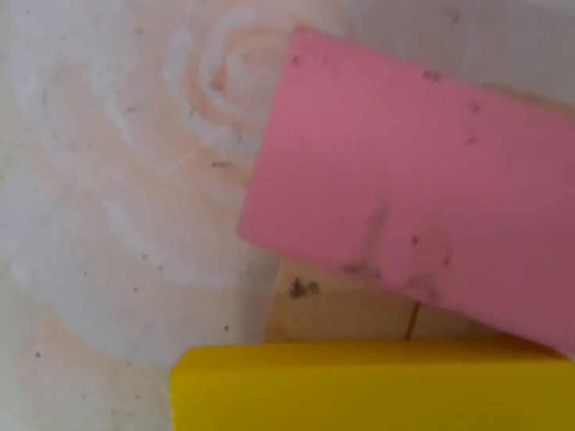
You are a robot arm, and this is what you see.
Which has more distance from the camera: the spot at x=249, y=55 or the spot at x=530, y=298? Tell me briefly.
Farther: the spot at x=249, y=55
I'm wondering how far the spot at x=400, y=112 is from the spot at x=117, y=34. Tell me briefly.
2.3 in or so.
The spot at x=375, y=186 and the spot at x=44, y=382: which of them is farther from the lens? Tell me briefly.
The spot at x=44, y=382, I'd say.
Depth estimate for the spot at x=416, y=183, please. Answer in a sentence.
The camera is 2.9 in from the spot at x=416, y=183.
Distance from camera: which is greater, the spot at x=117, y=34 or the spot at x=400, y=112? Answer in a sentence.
My answer is the spot at x=117, y=34.
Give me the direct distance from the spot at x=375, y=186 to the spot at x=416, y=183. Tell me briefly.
Close to 0.2 in.
